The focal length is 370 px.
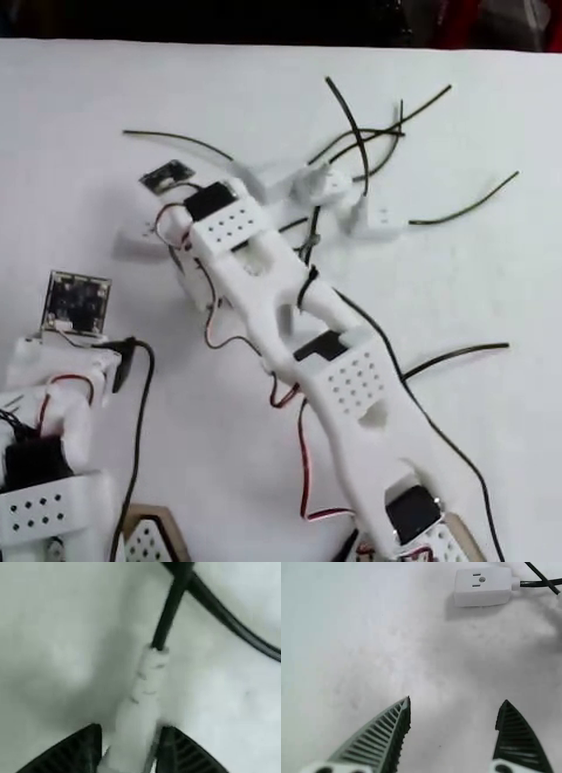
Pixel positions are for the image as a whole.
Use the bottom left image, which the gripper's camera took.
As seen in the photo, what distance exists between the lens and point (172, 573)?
89 mm

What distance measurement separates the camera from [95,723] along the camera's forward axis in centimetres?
11.8

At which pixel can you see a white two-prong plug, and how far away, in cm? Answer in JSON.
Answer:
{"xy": [137, 714], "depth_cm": 10.6}

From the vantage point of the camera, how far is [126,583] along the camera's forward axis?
100 mm

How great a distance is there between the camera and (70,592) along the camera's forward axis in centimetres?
10.1

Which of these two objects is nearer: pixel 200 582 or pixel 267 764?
pixel 200 582

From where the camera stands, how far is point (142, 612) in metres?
0.104

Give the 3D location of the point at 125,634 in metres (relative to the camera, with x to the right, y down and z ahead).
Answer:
(-0.004, -0.009, 0.106)

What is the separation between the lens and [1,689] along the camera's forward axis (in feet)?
0.369

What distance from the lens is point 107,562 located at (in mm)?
98

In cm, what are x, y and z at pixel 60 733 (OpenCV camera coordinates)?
(-2.6, 2.1, 12.0)

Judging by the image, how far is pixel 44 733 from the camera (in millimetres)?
119

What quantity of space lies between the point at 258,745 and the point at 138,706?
0.150 feet

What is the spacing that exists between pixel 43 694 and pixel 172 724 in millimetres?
41

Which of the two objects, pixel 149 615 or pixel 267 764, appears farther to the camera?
pixel 267 764

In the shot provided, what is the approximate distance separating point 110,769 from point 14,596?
0.188 feet

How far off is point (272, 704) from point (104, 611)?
0.058 metres
